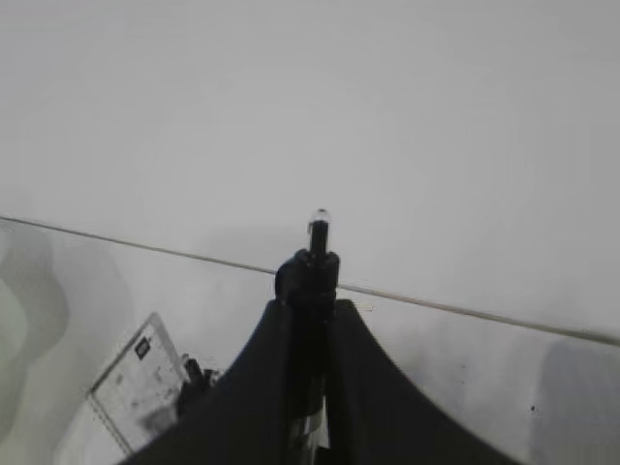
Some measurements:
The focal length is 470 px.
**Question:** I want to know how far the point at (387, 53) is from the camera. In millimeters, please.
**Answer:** 478 millimeters

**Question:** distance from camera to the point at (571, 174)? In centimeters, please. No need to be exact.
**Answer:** 36 centimeters

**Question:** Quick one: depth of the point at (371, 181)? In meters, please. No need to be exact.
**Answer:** 0.37 meters

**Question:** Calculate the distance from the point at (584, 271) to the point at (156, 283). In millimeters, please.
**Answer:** 282 millimeters

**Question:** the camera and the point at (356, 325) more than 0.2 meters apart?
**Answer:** No

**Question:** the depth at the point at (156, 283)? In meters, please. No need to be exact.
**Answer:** 0.32 meters

